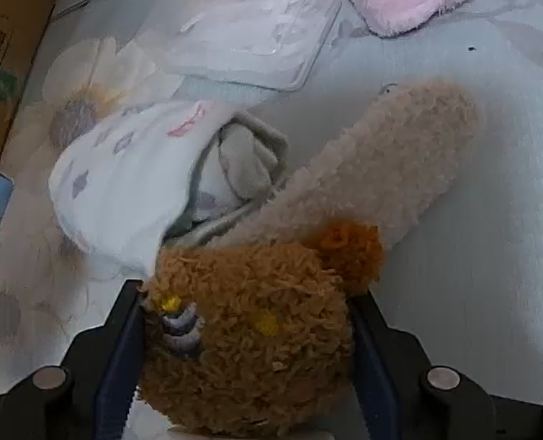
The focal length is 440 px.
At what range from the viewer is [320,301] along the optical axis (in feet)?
0.33

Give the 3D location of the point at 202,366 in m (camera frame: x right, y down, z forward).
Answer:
(-0.016, 0.035, 0.101)

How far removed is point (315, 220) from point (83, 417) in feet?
0.23

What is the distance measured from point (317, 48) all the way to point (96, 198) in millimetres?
99

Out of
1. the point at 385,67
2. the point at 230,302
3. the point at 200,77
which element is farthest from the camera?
the point at 200,77

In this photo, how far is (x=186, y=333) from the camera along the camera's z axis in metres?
0.10

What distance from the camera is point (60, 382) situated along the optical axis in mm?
73

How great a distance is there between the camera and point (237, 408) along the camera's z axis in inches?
3.99

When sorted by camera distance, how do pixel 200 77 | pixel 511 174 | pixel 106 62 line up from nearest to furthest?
1. pixel 511 174
2. pixel 200 77
3. pixel 106 62

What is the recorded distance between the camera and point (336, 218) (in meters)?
0.11

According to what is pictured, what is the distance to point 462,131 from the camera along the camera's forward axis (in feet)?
0.38

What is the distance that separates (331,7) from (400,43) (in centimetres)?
3.6

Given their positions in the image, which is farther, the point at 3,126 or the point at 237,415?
the point at 3,126

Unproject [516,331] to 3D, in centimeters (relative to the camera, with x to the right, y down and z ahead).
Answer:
(6.8, 3.2, 10.9)

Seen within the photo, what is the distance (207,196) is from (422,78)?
3.32 inches

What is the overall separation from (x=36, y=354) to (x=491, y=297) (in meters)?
0.17

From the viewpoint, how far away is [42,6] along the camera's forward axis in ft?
0.81

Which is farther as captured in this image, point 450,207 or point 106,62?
point 106,62

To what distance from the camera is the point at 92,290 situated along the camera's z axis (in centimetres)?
16.8

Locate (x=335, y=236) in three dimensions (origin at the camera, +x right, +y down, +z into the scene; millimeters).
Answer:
(16, 4, 110)

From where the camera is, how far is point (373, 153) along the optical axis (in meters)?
0.11

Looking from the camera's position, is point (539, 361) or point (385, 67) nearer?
point (539, 361)
